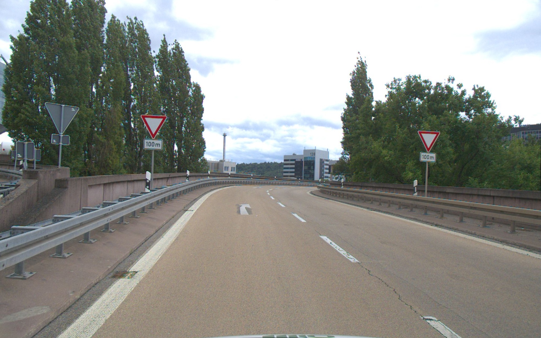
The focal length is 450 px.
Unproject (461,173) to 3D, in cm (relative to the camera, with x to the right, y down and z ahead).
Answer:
(1220, 48, 2970)

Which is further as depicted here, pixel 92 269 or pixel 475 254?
pixel 475 254

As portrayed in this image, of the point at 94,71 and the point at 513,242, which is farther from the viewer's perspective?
the point at 94,71

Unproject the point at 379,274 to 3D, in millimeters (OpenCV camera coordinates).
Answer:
(1555, 1529, 6759)

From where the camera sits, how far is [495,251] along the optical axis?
8.90m

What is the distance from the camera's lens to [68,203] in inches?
369

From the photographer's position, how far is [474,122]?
2681 centimetres

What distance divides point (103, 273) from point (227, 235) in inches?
174

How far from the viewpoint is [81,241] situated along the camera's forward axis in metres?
8.17

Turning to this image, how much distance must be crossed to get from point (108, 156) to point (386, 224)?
3375cm

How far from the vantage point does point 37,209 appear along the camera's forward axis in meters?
7.95

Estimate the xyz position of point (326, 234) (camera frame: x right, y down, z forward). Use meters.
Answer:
(1.24, 1.57, 11.00)

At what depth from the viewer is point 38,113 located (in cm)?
3237

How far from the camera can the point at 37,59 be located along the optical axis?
106 ft

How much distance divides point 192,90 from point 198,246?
171 ft

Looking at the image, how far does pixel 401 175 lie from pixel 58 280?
2517cm

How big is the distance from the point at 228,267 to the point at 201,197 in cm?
1675

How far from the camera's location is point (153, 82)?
5125cm

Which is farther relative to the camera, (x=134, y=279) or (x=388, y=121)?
(x=388, y=121)

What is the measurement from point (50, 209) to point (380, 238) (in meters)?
6.90

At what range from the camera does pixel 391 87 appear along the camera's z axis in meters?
32.2

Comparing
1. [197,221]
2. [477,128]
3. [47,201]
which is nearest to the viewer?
[47,201]

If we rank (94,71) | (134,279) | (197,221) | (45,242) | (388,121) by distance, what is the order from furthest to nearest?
(94,71) → (388,121) → (197,221) → (134,279) → (45,242)
